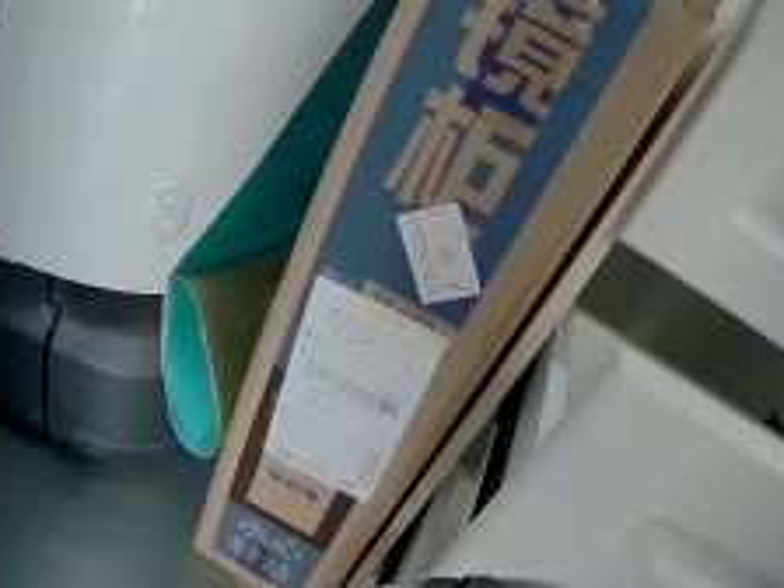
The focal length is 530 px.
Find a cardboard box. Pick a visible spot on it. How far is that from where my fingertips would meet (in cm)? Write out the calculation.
Where the fingertips would meet: at (491, 574), depth ≈ 11.0 cm
Cardboard box: at (547, 29), depth ≈ 25.8 cm
Ahead = object depth - fingertip depth = 25.8 - 11.0 = 14.8 cm
Right of the fingertips ≈ 4.1 cm
Down from the fingertips ≈ -21.4 cm
Distance = sqrt(ahead^2 + right^2 + down^2) = sqrt(14.8^2 + 4.1^2 + (-21.4)^2) = 26.3 cm
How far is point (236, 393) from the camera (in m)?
0.432
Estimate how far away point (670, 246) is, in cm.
30.3
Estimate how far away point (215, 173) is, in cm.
42.7
